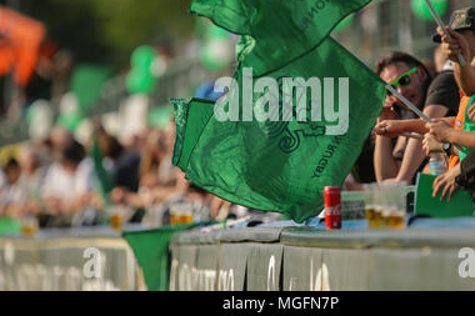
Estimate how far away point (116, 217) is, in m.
22.656
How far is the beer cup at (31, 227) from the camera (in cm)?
2835.2
